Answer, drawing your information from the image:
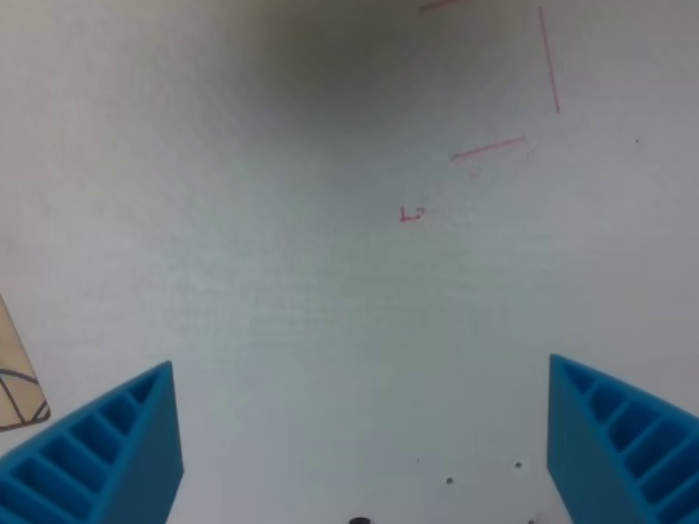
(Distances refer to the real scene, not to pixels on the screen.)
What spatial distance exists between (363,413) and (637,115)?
0.703 feet

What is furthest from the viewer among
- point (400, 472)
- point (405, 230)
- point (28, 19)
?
point (400, 472)

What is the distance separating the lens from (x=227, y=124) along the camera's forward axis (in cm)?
45.6

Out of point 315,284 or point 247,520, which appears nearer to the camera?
point 315,284

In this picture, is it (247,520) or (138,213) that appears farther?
(247,520)

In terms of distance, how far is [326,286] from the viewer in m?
0.492

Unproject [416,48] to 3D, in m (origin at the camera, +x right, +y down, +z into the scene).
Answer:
(0.031, -0.099, 0.445)

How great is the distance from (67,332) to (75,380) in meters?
0.029

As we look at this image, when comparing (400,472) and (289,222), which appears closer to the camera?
(289,222)

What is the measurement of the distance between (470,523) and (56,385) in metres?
0.254

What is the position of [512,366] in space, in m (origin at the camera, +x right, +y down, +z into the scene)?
(0.090, 0.058, 0.516)

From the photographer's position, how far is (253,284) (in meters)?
0.490

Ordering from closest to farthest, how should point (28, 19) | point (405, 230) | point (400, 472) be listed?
point (28, 19) → point (405, 230) → point (400, 472)

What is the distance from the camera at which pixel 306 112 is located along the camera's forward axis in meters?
0.455

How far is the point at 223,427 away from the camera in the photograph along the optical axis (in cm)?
52.4

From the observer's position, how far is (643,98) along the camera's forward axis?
0.459 m

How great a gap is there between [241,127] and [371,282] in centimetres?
10.5

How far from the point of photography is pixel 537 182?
1.554 ft

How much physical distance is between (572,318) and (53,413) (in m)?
0.289

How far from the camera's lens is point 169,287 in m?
0.488

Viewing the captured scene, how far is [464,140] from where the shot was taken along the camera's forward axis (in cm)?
46.3

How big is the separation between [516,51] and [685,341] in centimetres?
18.9

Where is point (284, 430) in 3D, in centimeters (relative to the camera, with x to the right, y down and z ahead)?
(-3.7, 9.5, 52.7)
